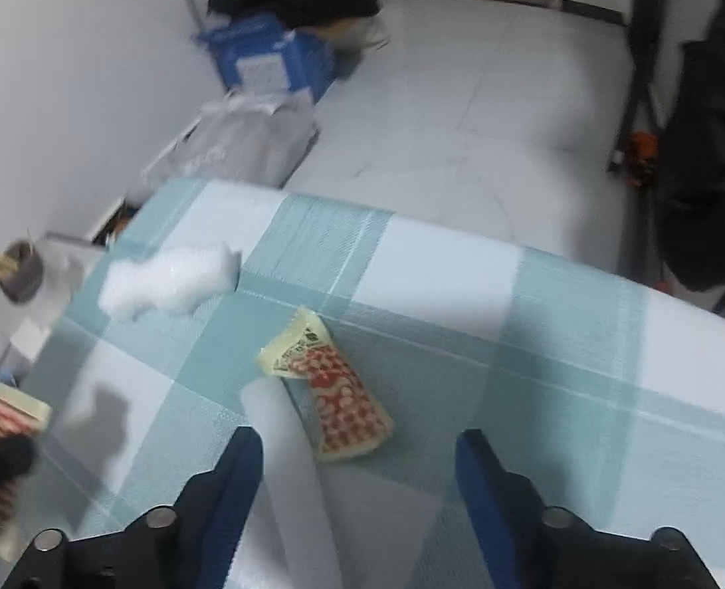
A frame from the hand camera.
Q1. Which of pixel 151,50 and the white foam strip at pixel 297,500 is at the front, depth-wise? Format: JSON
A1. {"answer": "white foam strip at pixel 297,500"}

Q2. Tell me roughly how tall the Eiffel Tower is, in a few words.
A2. About 330 metres

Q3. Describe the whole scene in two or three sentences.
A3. A dark two-fingered gripper reaches over a table covered with a teal and white checked cloth. A small red and cream wrapped packet and two white foam-like pieces lie on the cloth. Behind the table are a pale tiled floor, a blue box and a greyish plastic bag.

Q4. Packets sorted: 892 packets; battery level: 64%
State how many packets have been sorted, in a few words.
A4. 892 packets

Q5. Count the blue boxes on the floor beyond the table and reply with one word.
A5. One

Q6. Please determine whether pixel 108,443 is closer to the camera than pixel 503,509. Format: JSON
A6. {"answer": false}

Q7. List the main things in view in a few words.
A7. Checked cloth, wrapped packets, white foam-like pieces, blue box, plastic bag, gripper

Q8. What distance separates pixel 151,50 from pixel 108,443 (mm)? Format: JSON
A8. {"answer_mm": 1071}

